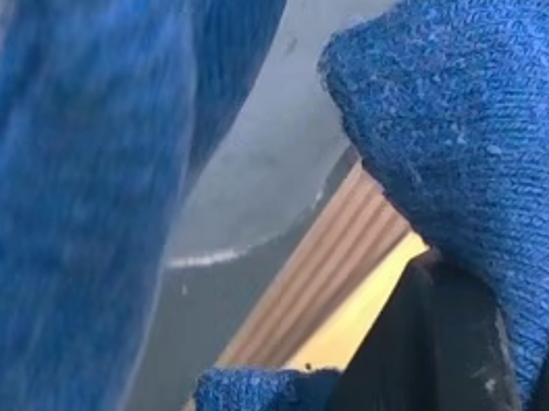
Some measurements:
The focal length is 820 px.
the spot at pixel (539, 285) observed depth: 7.4 centimetres
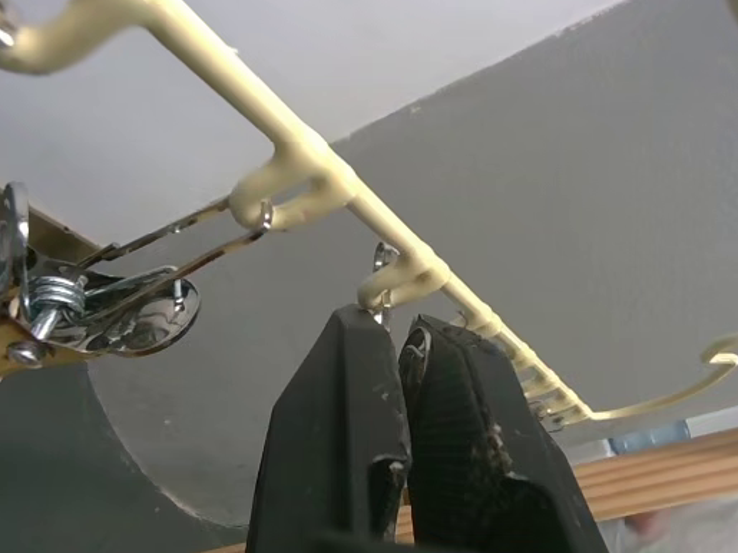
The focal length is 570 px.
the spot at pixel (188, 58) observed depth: 7.9 centimetres
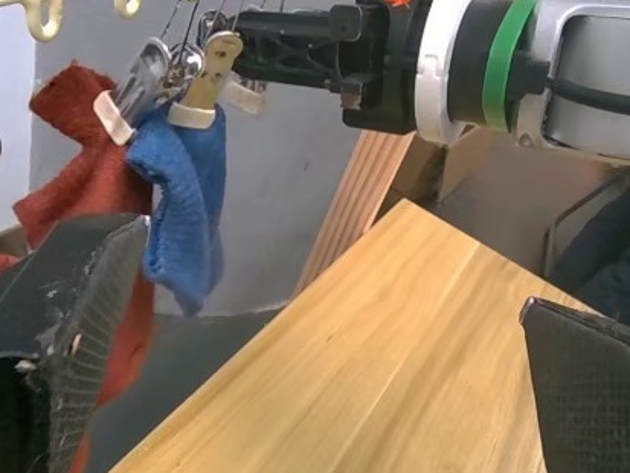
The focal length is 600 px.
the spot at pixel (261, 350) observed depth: 50.4 centimetres
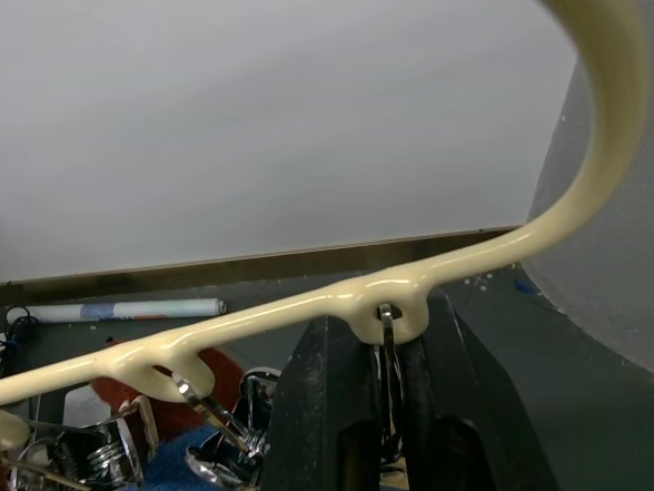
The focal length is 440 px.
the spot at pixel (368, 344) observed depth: 7.2 centimetres
